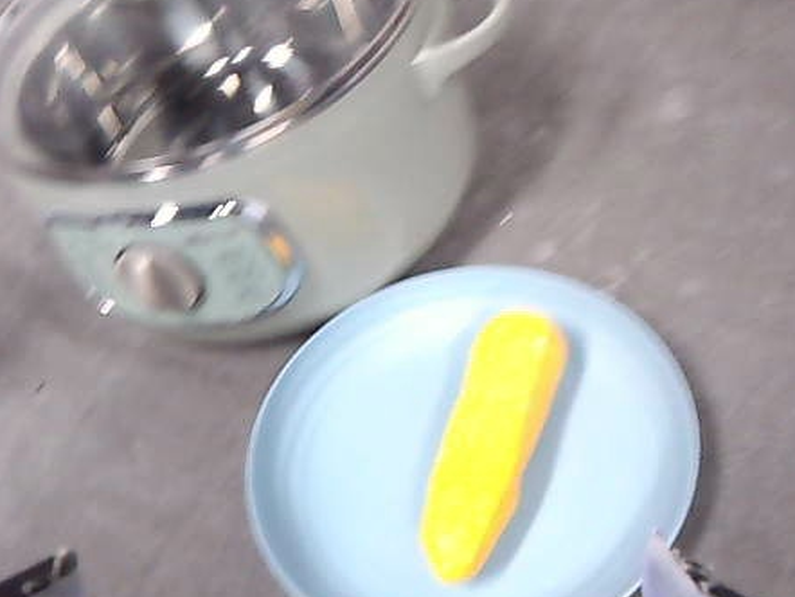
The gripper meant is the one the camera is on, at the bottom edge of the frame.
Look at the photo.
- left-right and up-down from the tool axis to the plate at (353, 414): 8 millimeters left, 74 millimeters down
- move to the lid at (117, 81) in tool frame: 147 millimeters left, 83 millimeters up, 401 millimeters forward
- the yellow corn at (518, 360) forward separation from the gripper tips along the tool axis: 228 millimeters
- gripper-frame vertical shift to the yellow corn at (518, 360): 34 millimeters down
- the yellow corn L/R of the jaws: right
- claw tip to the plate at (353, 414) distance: 276 millimeters
